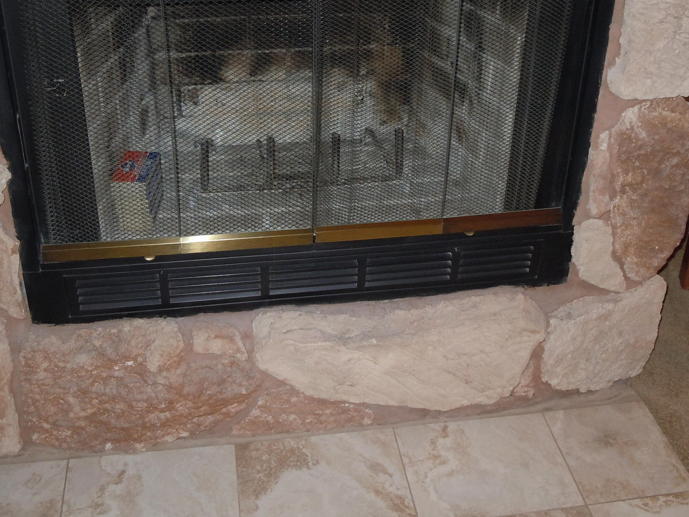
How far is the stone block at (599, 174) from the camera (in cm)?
166.4
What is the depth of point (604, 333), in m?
1.71
